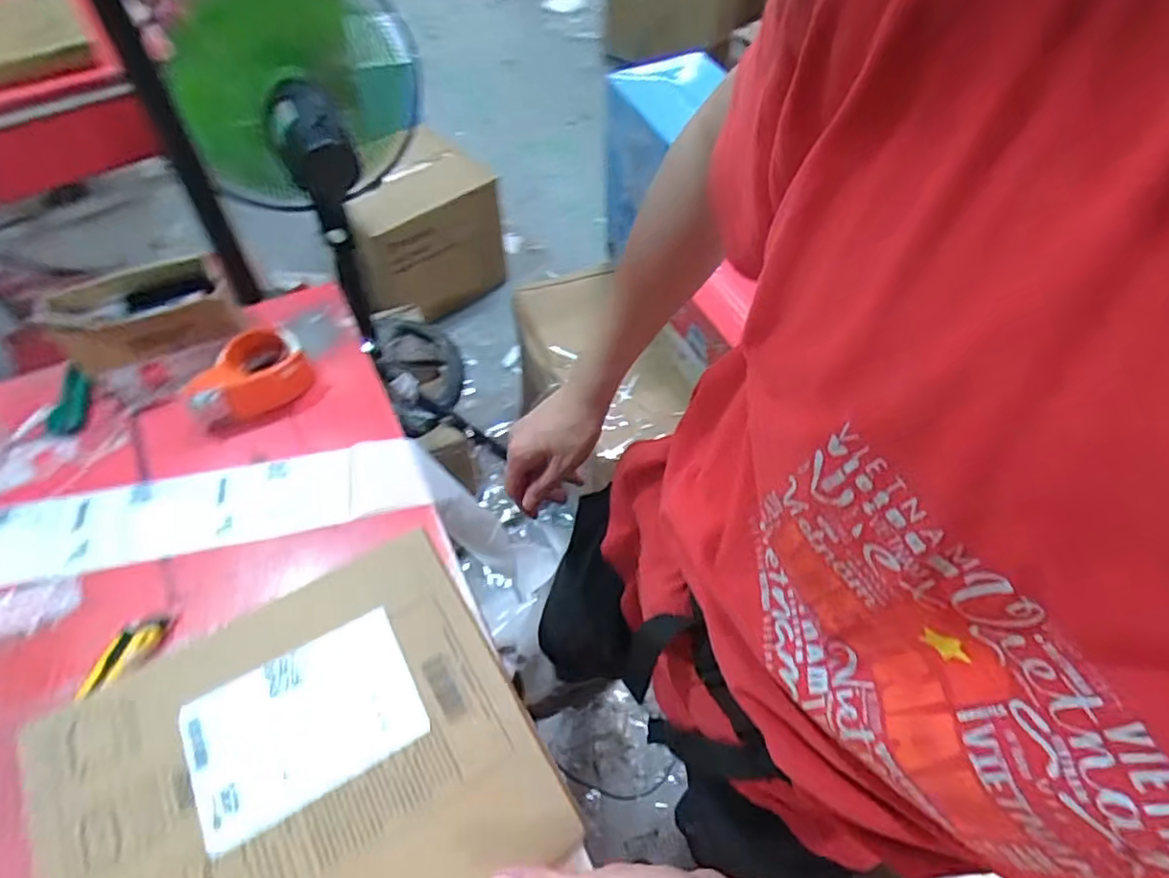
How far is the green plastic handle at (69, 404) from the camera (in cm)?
75.7
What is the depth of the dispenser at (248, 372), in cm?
77.9
